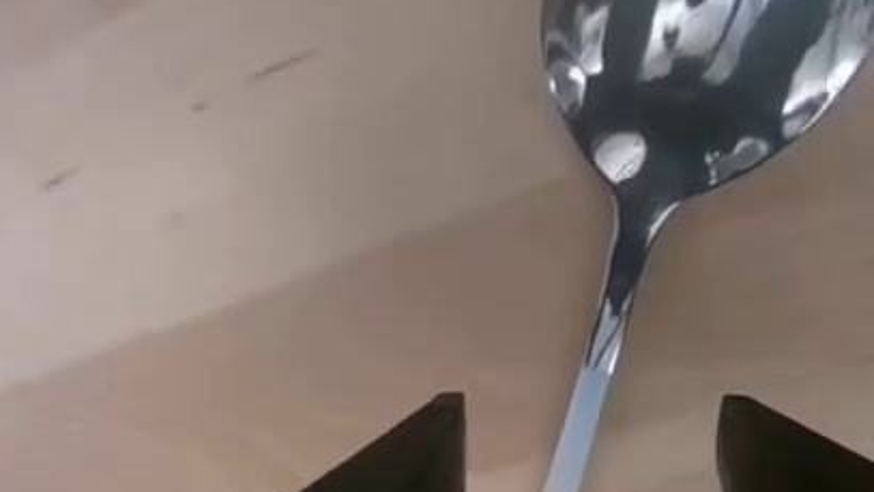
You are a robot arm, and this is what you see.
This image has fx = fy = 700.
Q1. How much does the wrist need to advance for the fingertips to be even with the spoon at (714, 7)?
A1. about 7 mm

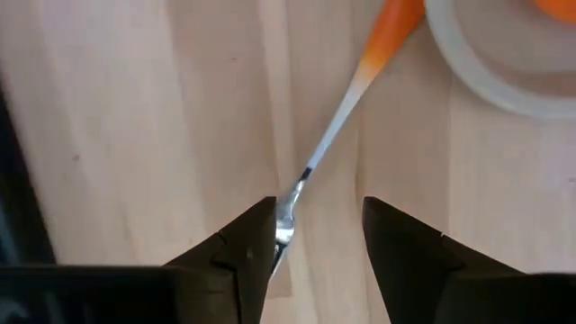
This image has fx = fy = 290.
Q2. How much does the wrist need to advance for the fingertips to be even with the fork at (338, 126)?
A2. about 58 mm

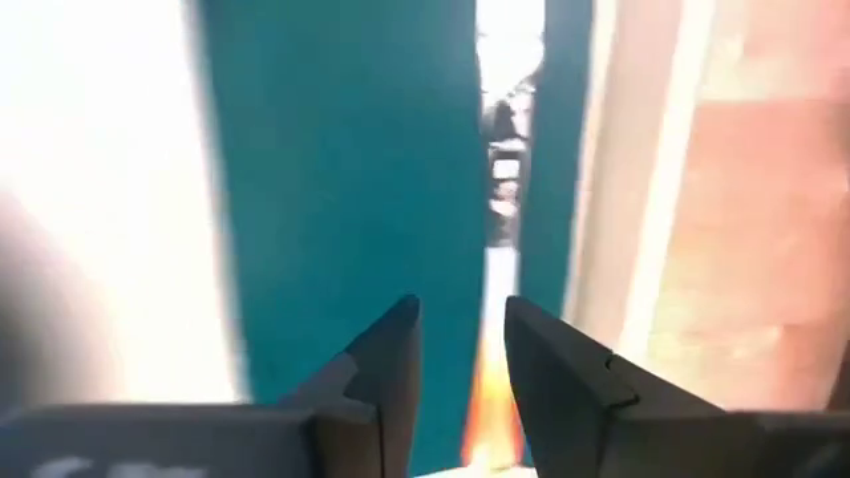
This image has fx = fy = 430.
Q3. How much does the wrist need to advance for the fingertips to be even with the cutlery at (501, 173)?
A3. about 53 mm

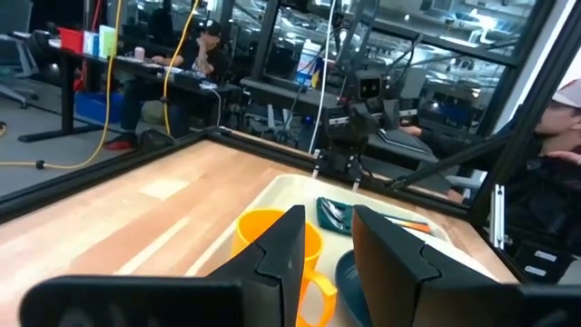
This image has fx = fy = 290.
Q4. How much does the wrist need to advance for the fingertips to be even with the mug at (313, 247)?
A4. about 150 mm

